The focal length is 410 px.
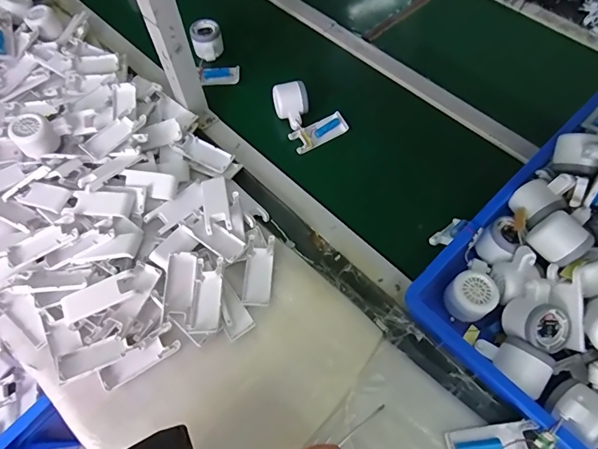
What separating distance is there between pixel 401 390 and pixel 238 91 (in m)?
0.592

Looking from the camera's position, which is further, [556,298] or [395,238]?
[395,238]

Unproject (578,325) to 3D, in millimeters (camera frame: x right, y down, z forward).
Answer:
(331, 119, 481)

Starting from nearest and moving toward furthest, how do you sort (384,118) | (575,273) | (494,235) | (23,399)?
(575,273), (494,235), (23,399), (384,118)

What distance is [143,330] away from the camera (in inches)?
21.46

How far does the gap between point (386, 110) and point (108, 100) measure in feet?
1.697

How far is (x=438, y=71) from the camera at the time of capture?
846mm

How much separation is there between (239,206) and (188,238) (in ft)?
0.288

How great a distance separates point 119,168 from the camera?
61.1 cm

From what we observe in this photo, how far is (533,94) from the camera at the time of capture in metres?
0.804

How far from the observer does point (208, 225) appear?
583 mm

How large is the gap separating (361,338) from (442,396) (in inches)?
4.74

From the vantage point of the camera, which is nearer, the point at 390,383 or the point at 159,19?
the point at 390,383

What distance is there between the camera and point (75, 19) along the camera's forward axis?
0.827 metres

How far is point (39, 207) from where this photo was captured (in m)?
0.607

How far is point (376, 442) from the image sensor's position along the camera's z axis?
489 millimetres

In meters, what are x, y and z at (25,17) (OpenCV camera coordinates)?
(-0.535, -0.405, 0.797)

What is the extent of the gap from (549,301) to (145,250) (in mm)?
528

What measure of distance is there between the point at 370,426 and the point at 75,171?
0.542 m

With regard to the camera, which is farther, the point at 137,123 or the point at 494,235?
the point at 137,123

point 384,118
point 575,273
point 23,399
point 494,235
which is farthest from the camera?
point 384,118

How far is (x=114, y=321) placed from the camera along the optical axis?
0.543m

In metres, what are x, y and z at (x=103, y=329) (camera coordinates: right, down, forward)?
(-0.257, 0.138, 0.535)
